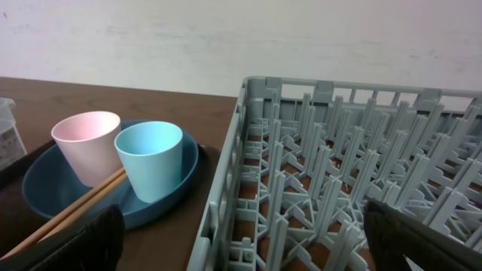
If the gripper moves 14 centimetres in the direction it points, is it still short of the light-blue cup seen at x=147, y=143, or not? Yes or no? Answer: yes
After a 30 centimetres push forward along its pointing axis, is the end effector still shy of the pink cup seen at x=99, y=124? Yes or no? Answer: no
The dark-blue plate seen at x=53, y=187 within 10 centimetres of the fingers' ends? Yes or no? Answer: no
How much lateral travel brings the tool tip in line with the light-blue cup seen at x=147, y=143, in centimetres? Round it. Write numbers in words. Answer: left by twelve centimetres
